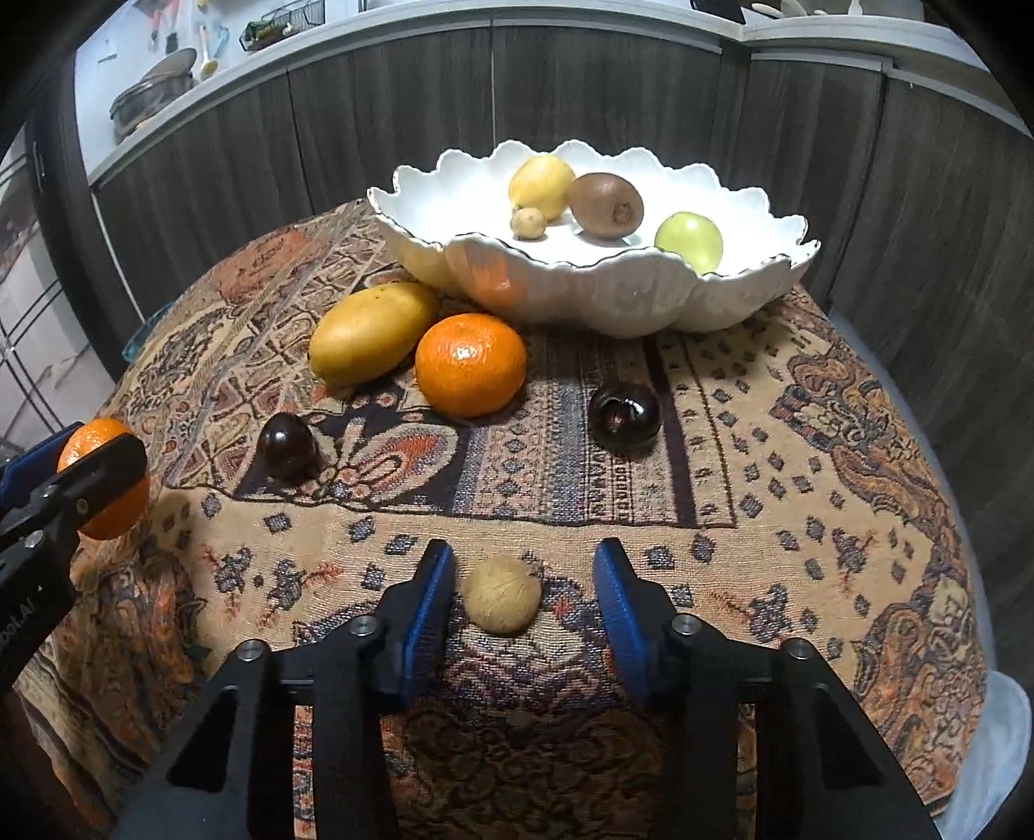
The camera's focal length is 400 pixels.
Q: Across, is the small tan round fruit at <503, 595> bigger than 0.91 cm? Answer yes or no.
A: yes
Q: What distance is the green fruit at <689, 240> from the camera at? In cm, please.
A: 21.0 cm
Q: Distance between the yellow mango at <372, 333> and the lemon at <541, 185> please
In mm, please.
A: 196 mm
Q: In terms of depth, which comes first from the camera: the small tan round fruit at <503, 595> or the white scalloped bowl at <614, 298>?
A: the small tan round fruit
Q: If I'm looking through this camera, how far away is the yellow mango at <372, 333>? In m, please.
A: 0.162 m
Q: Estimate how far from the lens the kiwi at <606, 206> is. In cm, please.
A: 23.7 cm
